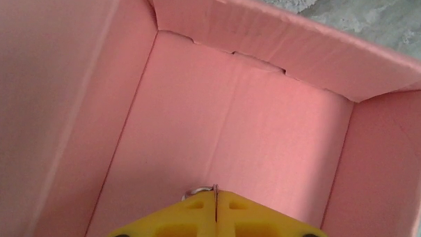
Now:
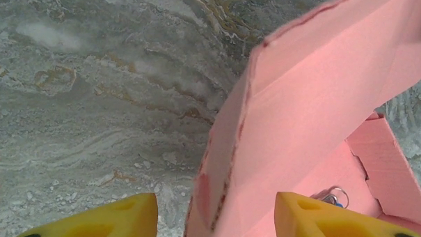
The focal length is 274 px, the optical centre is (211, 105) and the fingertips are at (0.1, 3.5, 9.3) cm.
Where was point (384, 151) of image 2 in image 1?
[232, 21]
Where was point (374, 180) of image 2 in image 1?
[291, 67]
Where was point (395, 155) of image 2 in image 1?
[246, 14]
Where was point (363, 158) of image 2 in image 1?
[242, 49]
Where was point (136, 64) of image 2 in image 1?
out of view
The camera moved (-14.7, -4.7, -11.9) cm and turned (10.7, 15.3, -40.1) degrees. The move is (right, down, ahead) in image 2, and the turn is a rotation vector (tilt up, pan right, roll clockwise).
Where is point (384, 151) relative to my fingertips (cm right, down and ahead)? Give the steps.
Same point in image 1: (232, 21)
Lens distortion: small
With the camera's turn undone = (232, 21) rotated by (-10.7, -15.3, 40.1) degrees = (195, 79)
Shift in x = 195 - 384 = -189 px
Pixels from centre = 195 - 211 = -16 px
Depth = (focal length * move right - pixels from centre * move ahead) / shift = (274 * (-14.7) - (-16) * (-11.9)) / (-189) = (-4027.8 - 190.4) / (-189) = -4218.2 / (-189) = 22.3 cm
Right of the camera: about 14.3 cm
Down from the camera: about 3.8 cm
From the fingertips = (right, down, depth) - fingertips = (14.3, 3.8, 22.3) - (0.1, 3.5, 9.3) = (14.2, 0.3, 13.0) cm
Would the fingertips close on that exact spot? no
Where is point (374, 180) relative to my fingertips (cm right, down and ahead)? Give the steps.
Same point in image 1: (291, 67)
Lens distortion: small
With the camera's turn undone = (291, 67) rotated by (-10.7, -15.3, 40.1) degrees = (210, 149)
Shift in x = 210 - 374 = -164 px
Pixels from centre = 210 - 211 = -1 px
Depth = (focal length * move right - pixels from centre * move ahead) / shift = (274 * (-14.7) - (-1) * (-11.9)) / (-164) = (-4027.8 - 11.9) / (-164) = -4039.7 / (-164) = 24.6 cm
Right of the camera: about 14.8 cm
Down from the camera: about 6.8 cm
From the fingertips = (right, down, depth) - fingertips = (14.8, 6.8, 24.6) - (0.1, 3.5, 9.3) = (14.7, 3.3, 15.3) cm
Would the fingertips close on that exact spot? no
